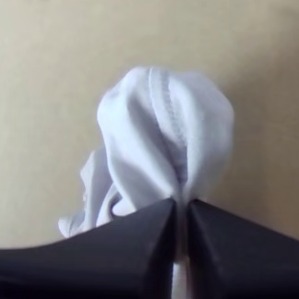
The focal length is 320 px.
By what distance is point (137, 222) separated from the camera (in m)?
0.076

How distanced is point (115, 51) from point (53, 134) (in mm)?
110

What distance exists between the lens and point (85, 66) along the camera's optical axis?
331 millimetres

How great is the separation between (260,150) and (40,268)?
26.8cm

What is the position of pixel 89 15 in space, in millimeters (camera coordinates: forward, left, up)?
(339, 73, 153)

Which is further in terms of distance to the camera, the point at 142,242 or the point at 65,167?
the point at 65,167

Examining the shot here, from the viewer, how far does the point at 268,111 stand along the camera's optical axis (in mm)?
282

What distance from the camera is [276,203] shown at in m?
0.272

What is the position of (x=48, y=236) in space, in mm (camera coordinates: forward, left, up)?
(317, 108, -93)

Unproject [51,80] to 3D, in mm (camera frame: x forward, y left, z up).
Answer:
(339, 111, 75)

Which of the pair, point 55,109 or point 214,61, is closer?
point 214,61

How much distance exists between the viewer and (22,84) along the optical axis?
348mm

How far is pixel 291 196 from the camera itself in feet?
0.884

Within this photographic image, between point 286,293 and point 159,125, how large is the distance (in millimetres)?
84

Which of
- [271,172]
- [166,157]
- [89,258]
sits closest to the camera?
[89,258]

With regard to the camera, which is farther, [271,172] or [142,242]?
[271,172]

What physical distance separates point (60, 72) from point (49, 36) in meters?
0.053

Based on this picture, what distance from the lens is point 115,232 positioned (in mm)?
70

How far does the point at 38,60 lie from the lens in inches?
13.66

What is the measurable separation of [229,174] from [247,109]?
6.4 cm

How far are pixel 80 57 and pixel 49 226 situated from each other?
0.185 m

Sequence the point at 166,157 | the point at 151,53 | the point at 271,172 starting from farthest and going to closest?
the point at 151,53 → the point at 271,172 → the point at 166,157

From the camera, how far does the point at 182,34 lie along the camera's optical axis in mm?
311
